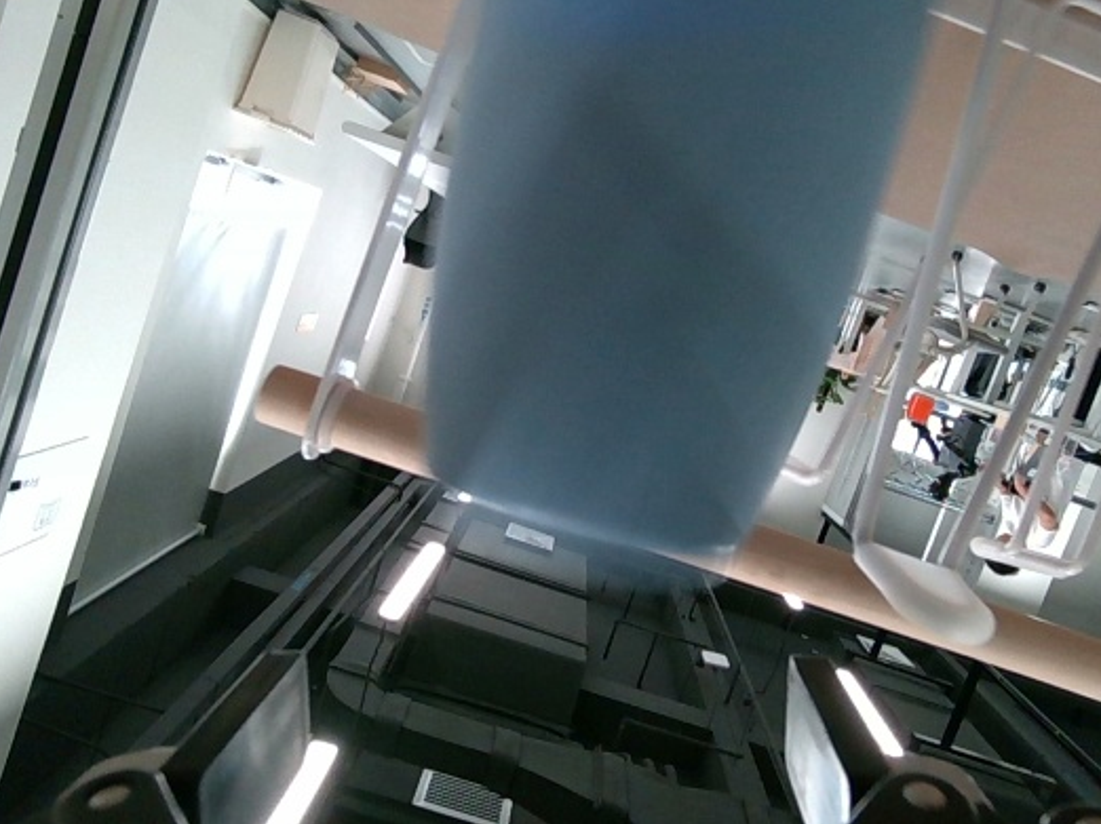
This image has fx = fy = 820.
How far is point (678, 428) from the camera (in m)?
0.14
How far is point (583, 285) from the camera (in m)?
0.13
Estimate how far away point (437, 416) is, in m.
0.14
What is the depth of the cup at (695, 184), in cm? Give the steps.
Real span ~ 7.0 cm
Opposite edges: (457, 141), (874, 217)
Apparent span = sqrt((874 - 457)**2 + (217 - 141)**2) = 424 px
Distance from the camera = focal length * real span / apparent span = 820 * 7.0 / 424 = 13.5 cm
